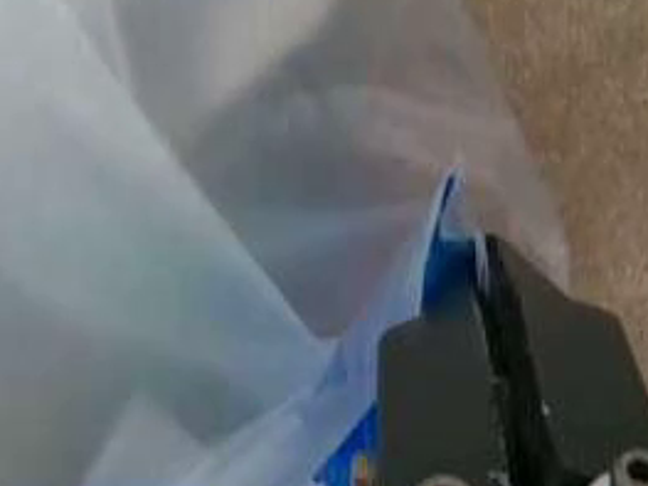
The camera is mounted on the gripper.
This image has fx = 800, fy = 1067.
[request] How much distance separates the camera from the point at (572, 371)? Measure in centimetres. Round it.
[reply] Looking through the camera, the point at (572, 371) is about 10 centimetres away.
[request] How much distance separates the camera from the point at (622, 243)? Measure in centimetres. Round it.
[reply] Looking through the camera, the point at (622, 243) is about 39 centimetres away.
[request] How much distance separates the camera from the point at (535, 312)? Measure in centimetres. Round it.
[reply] Looking through the camera, the point at (535, 312) is about 11 centimetres away.
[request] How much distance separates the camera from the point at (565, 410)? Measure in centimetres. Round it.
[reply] Looking through the camera, the point at (565, 410) is about 10 centimetres away.
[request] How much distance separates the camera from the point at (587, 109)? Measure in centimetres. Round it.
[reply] Looking through the camera, the point at (587, 109) is about 41 centimetres away.
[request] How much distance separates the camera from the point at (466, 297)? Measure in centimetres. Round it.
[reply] Looking through the camera, the point at (466, 297) is about 12 centimetres away.
